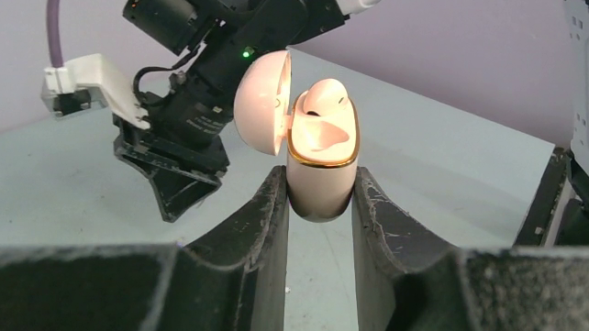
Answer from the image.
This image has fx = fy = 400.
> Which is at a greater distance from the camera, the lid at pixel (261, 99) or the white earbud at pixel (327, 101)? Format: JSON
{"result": "white earbud"}
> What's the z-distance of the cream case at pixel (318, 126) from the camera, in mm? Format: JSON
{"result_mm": 129}
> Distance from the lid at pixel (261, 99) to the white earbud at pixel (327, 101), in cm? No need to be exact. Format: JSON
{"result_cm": 3}
